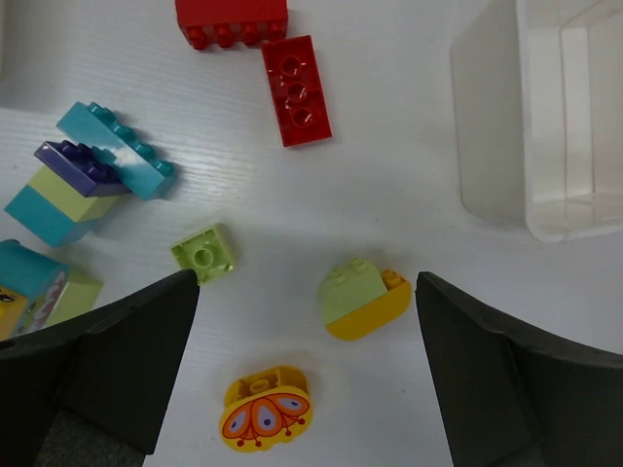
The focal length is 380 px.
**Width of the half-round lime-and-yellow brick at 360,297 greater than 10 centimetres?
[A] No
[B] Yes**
A

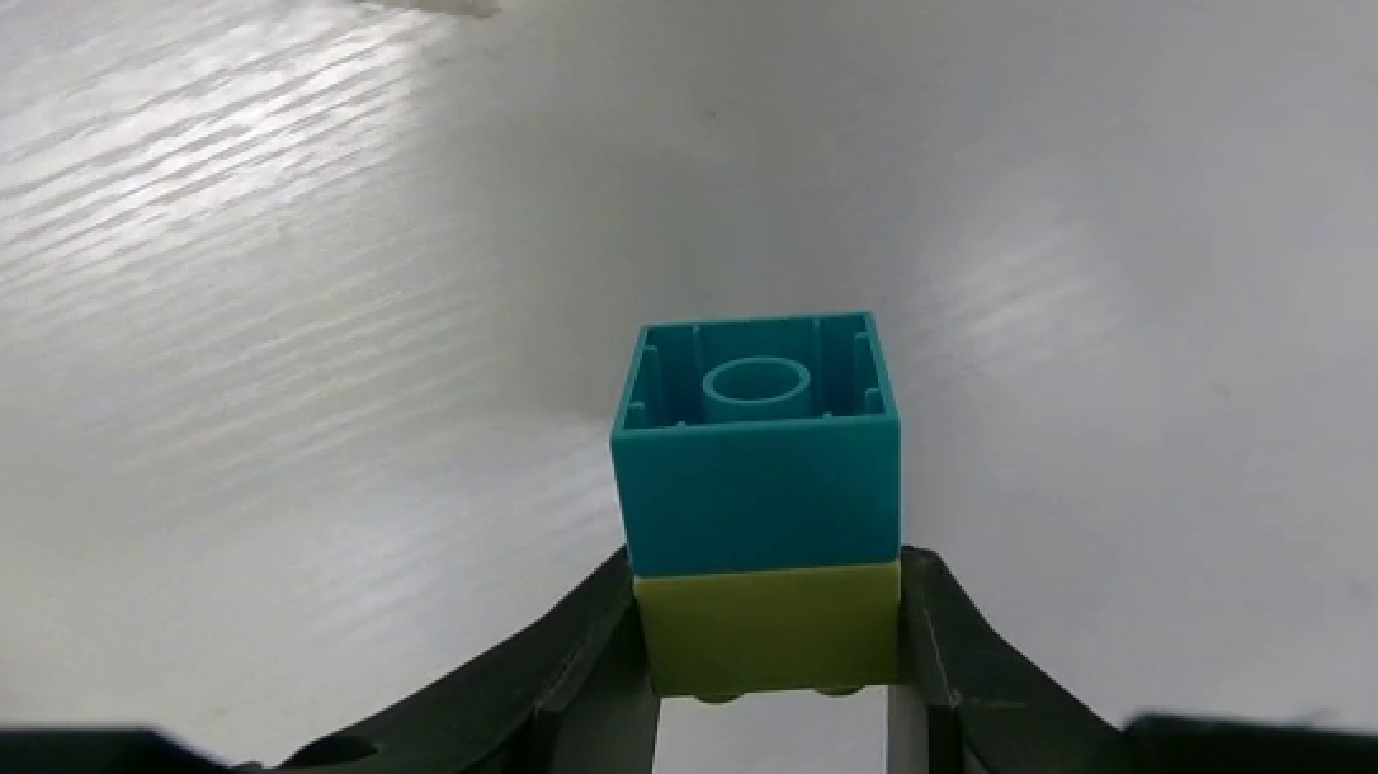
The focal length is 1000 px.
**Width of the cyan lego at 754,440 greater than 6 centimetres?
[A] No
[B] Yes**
A

